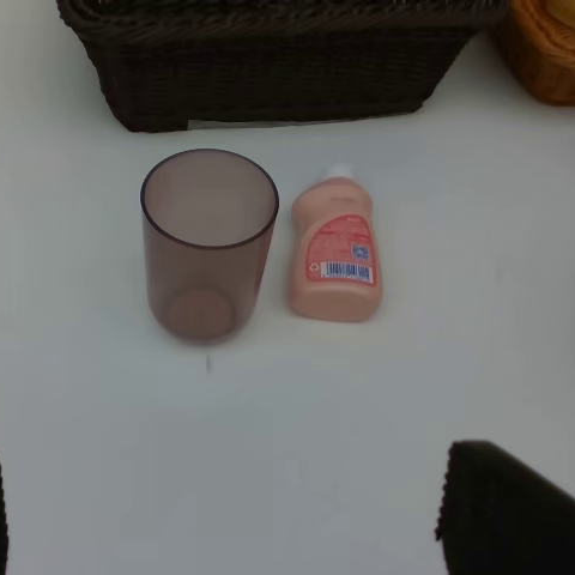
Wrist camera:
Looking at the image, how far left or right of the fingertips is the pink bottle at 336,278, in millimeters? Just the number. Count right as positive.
75
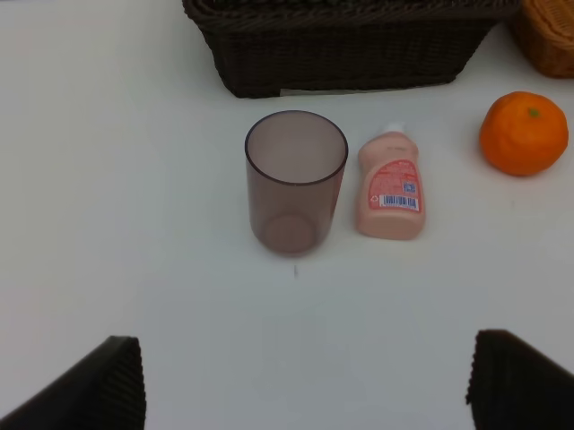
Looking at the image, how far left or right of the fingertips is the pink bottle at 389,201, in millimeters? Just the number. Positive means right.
74
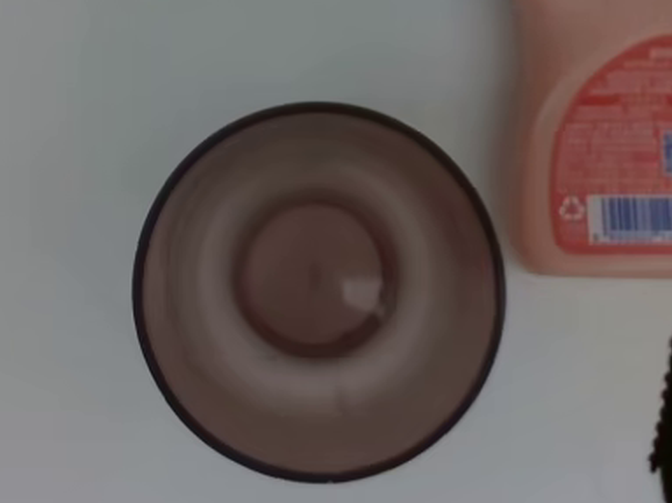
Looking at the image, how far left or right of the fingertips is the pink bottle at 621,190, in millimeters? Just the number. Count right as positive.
80
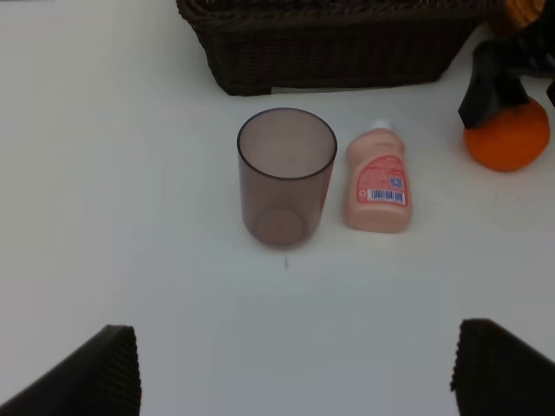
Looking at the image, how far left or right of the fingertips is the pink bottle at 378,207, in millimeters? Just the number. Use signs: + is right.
74
